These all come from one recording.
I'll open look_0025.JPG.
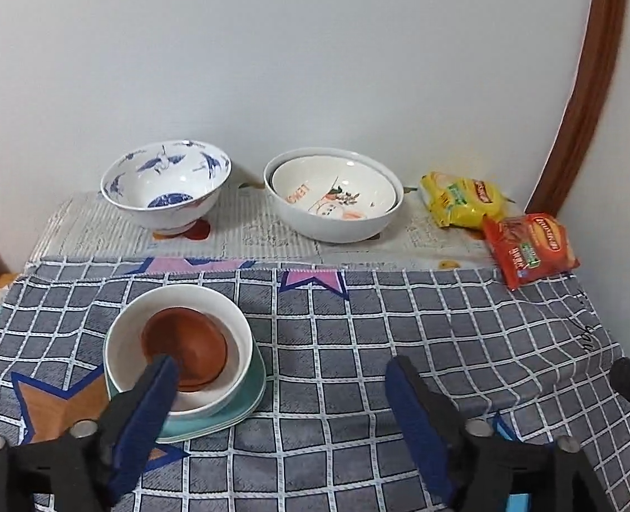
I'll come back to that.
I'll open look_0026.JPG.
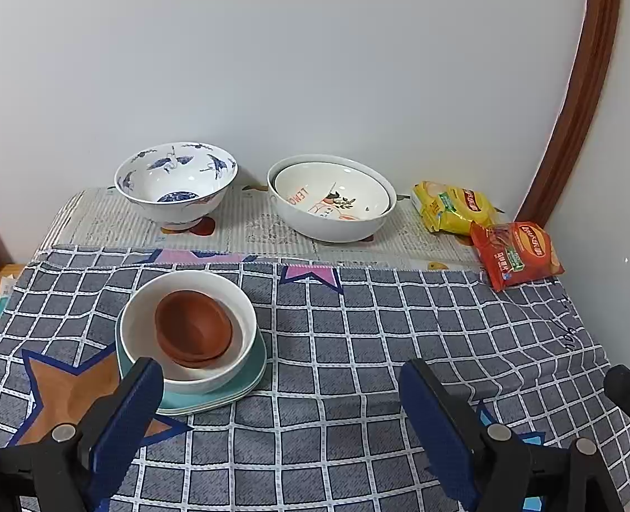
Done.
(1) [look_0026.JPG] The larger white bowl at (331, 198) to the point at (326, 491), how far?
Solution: ~43.9 cm
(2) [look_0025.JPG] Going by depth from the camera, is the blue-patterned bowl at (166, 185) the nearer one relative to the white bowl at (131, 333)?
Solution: No.
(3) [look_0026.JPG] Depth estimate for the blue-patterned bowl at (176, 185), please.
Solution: Around 51.6 cm.
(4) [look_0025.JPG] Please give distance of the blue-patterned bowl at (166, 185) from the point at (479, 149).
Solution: Roughly 56.4 cm in a straight line.
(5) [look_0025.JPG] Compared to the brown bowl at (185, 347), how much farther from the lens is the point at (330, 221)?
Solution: By about 13.0 cm.
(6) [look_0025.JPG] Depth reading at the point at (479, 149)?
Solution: The point at (479, 149) sits about 58.7 cm away.
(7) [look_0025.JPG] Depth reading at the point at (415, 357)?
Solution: Roughly 35.1 cm.
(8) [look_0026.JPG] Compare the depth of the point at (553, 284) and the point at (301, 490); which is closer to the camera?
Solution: The point at (301, 490).
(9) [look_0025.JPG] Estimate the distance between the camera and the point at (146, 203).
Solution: Depth: 45.7 cm.
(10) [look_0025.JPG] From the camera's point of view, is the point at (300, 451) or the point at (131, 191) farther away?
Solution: Probably the point at (131, 191).
